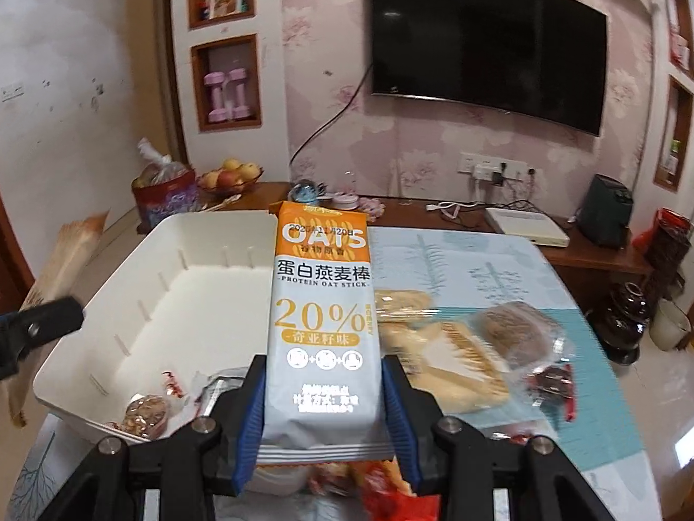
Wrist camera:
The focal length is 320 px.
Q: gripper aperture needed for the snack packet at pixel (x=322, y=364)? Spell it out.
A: Four centimetres
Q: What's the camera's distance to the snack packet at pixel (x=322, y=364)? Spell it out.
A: Ten centimetres
